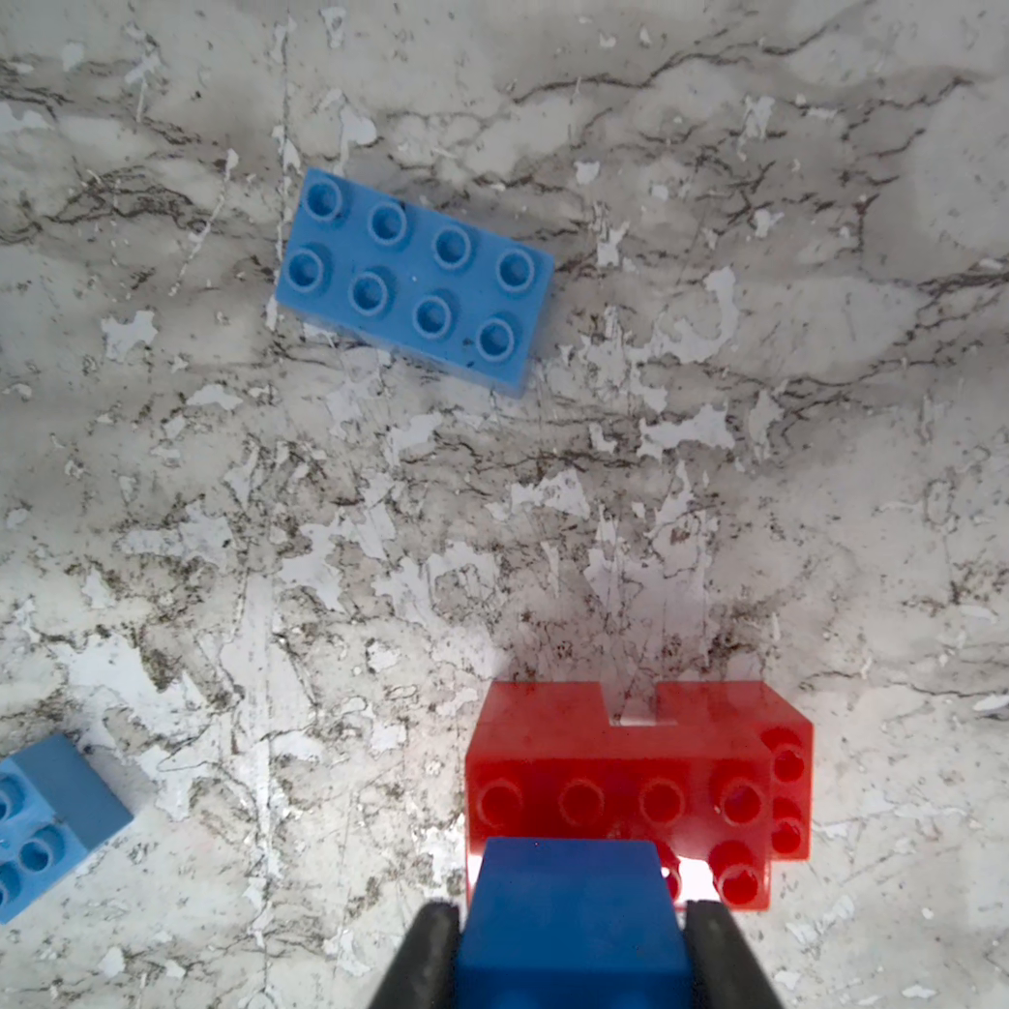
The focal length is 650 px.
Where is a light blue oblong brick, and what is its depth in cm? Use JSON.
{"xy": [412, 281], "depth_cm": 16.1}
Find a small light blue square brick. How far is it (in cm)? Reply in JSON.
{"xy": [27, 826], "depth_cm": 17.2}
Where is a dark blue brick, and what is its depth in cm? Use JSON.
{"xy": [572, 964], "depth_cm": 7.7}
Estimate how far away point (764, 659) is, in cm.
18.9
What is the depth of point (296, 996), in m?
0.197
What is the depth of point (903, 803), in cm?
19.3
